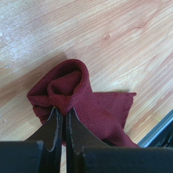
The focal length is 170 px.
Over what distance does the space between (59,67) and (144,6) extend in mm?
130

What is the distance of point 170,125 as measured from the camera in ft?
1.447

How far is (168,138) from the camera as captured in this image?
0.438 m

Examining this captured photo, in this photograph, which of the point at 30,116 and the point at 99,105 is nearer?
the point at 30,116

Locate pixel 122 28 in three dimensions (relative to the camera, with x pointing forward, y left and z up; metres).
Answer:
(0.198, -0.040, 0.065)

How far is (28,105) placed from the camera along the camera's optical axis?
15.4 centimetres

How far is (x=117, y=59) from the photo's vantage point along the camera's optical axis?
214 millimetres

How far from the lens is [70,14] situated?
0.479 ft

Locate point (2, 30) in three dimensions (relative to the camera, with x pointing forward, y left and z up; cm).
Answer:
(11.4, 6.0, 3.9)

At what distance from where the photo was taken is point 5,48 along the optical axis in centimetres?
12.0

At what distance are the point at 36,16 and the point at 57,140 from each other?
0.097 m

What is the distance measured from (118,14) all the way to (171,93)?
257 mm

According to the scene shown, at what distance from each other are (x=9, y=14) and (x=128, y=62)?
16.1cm

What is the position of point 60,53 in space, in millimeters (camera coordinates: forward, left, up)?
(155, 24, 30)

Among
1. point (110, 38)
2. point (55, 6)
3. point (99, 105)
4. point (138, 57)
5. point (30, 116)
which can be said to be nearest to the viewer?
point (55, 6)

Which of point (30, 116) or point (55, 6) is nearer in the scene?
point (55, 6)

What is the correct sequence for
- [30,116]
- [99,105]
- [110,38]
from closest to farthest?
[30,116] → [110,38] → [99,105]

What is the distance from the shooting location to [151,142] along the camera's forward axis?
16.01 inches

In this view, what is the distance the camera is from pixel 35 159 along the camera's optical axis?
0.100 feet

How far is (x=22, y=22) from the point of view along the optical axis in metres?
0.121

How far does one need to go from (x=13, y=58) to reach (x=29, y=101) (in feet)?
0.133

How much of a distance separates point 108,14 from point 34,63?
91mm

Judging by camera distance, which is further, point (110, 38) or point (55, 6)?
point (110, 38)
